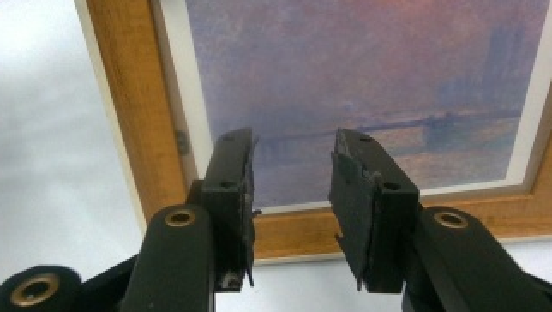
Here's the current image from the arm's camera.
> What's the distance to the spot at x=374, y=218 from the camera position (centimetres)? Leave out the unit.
7.6
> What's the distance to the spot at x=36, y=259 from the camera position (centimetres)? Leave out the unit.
22.8
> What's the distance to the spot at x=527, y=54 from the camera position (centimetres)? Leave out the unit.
17.8
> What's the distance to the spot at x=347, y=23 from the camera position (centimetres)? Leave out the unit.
16.4
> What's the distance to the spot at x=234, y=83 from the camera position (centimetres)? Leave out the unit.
17.5
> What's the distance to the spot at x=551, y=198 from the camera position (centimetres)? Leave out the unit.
21.8
